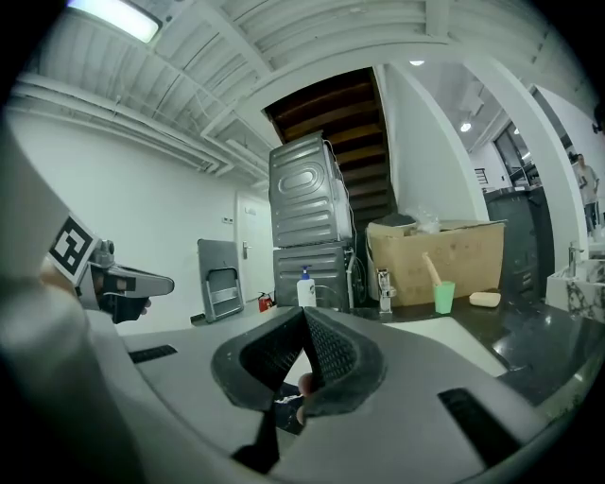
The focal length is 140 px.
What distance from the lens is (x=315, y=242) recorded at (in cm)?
90.0

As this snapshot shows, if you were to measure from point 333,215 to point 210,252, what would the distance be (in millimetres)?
1755

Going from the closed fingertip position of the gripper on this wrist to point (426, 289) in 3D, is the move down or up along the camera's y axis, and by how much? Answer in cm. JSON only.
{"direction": "down", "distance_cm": 14.7}

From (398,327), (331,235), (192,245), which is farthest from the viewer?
(192,245)

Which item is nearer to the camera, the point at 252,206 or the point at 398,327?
the point at 398,327

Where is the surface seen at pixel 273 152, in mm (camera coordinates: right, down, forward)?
(-253, -707, 1094)

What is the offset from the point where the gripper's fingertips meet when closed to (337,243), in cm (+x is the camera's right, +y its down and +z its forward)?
(21.3, -1.0, 73.5)

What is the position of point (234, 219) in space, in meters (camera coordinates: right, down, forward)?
(-1.266, -0.304, 2.476)

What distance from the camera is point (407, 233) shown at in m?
0.869

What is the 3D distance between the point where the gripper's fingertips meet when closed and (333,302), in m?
0.820

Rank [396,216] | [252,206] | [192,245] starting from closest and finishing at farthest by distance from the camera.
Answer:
[396,216] < [192,245] < [252,206]

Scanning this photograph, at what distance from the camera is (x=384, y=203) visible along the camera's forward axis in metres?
2.127

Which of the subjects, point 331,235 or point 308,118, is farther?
point 308,118

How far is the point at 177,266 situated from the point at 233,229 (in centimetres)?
114.0

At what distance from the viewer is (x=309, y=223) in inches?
36.33

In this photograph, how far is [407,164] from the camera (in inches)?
50.58

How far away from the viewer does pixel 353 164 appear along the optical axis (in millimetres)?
1772

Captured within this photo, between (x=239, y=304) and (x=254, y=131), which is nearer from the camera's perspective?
(x=254, y=131)

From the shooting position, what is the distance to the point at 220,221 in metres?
2.197

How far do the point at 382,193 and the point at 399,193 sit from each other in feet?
0.857

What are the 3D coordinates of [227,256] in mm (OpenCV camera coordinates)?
(-1158, 310, 2008)

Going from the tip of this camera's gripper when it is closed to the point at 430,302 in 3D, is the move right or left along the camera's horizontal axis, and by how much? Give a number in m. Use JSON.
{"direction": "right", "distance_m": 0.490}

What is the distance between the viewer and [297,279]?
3.051 ft

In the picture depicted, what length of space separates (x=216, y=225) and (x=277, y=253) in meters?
1.679

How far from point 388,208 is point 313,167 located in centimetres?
189.0

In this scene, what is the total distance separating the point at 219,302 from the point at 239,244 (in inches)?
43.51

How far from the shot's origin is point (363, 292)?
120.5cm
